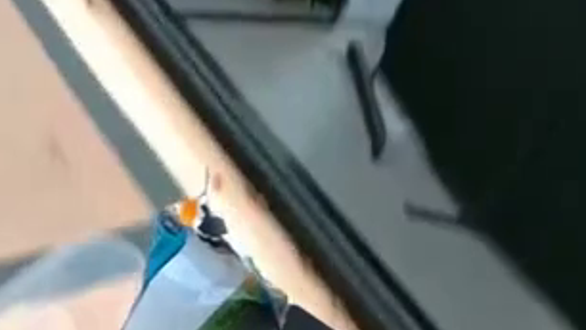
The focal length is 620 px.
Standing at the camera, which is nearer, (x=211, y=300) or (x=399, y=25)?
(x=211, y=300)

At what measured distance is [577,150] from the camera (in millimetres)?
1967

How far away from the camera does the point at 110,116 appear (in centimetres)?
40.8

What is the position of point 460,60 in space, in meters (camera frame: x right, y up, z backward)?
(0.594, 0.370, -2.387)

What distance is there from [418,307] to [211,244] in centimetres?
173.2

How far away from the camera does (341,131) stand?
229.4 centimetres

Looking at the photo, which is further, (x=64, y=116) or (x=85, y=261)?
(x=64, y=116)

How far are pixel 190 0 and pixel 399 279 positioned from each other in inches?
54.73

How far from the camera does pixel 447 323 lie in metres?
1.765

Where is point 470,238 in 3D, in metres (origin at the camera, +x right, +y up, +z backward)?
(0.582, -0.251, -2.149)

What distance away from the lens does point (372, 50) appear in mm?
2952

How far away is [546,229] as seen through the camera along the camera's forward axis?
79.77 inches

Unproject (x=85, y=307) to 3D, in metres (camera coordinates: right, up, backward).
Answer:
(-0.103, -0.070, -0.292)

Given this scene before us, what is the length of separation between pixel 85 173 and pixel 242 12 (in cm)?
236.3

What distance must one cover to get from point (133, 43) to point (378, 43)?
104.49 inches

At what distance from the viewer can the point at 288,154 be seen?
203.3 centimetres

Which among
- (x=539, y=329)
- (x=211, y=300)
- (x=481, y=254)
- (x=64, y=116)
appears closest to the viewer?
(x=211, y=300)

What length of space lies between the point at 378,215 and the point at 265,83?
657 mm

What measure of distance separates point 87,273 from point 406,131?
7.489 ft

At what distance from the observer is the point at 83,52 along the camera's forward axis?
447 millimetres

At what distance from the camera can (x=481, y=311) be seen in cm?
188.0

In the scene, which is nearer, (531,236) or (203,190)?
(203,190)

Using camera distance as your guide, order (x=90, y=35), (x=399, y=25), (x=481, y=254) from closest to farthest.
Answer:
(x=90, y=35) < (x=481, y=254) < (x=399, y=25)
